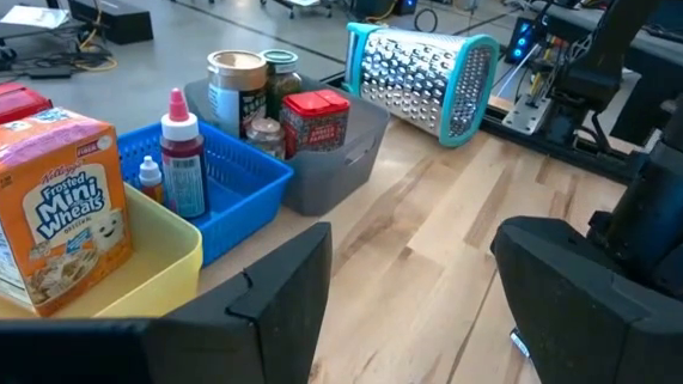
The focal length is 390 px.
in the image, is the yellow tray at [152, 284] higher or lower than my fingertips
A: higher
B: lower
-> B: lower
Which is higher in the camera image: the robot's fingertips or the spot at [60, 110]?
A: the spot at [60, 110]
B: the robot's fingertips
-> A: the spot at [60, 110]
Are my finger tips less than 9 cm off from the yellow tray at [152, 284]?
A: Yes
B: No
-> B: No
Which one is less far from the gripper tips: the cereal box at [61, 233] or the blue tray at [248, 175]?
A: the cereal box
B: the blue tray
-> A: the cereal box
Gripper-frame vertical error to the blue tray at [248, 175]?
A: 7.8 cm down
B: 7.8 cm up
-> A: 7.8 cm down
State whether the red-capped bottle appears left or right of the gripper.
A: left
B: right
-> A: left
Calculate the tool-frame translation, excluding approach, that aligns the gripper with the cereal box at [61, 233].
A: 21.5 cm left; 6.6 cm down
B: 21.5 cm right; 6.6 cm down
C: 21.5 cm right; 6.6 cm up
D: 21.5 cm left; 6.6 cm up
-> A: 21.5 cm left; 6.6 cm down
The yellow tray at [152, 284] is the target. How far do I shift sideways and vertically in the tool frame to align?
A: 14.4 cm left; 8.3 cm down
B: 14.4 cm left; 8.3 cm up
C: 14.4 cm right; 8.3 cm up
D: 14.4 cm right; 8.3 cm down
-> A: 14.4 cm left; 8.3 cm down
